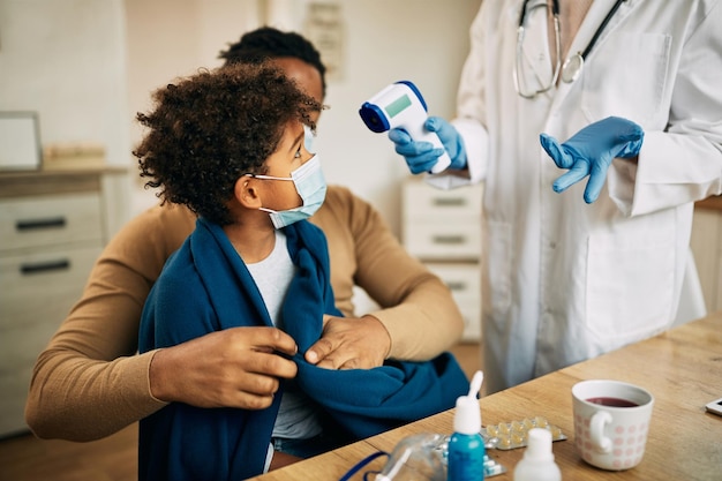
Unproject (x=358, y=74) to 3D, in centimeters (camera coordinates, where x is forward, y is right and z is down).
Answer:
(389, -2, -95)

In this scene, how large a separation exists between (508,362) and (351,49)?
2.71 meters

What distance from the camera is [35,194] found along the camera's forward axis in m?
2.62

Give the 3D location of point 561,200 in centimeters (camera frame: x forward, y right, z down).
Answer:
(141, 41, -8)

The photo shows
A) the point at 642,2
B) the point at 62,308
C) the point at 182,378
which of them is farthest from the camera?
the point at 62,308

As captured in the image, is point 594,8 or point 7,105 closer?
point 594,8

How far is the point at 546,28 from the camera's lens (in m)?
1.46

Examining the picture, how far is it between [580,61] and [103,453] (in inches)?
84.8

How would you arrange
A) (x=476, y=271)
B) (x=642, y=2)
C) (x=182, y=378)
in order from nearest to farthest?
(x=182, y=378) → (x=642, y=2) → (x=476, y=271)

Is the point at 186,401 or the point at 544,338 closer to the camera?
the point at 186,401

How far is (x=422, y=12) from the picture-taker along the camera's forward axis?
159 inches

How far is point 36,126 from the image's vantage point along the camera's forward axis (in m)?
2.79

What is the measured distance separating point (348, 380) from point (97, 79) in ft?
7.58

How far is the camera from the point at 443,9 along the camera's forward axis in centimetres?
407

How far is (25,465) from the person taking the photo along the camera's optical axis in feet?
8.09

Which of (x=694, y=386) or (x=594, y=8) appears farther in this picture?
(x=594, y=8)

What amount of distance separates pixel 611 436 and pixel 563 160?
1.77ft

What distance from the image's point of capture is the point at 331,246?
150 cm

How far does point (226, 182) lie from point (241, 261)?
0.44ft

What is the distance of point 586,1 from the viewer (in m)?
1.42

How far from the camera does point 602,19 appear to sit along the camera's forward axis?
53.2 inches

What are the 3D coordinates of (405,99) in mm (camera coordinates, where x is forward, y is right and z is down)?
(1278, 83, -263)

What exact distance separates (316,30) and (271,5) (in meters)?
0.31
